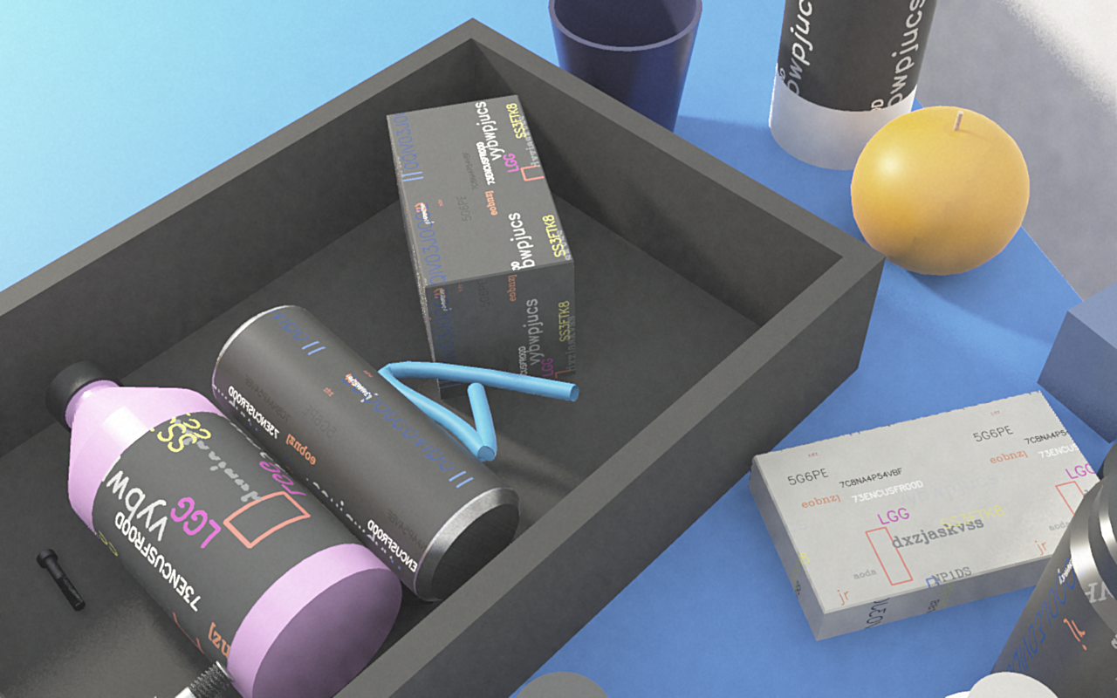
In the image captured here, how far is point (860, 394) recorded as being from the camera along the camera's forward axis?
57.4 cm

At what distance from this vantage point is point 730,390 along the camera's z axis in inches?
18.96

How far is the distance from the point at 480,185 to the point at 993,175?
23.6 centimetres

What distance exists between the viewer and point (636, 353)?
23.22 inches

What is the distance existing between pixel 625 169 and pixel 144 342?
0.245 m

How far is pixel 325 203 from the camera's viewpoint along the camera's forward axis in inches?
24.60

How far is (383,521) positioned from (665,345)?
0.635 ft

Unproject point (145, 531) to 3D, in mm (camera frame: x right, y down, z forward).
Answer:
(-154, 68, 460)

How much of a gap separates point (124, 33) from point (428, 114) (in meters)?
0.294

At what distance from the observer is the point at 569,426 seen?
0.562 meters

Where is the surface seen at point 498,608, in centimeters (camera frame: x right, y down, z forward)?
(-2.1, 9.0, 42.7)

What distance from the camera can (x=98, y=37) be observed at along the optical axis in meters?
0.775

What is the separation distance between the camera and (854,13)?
604mm

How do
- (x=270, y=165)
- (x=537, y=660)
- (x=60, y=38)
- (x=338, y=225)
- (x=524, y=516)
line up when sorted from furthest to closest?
(x=60, y=38)
(x=338, y=225)
(x=270, y=165)
(x=524, y=516)
(x=537, y=660)

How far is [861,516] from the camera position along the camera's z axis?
0.503 meters

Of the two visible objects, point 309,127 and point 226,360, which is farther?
point 309,127
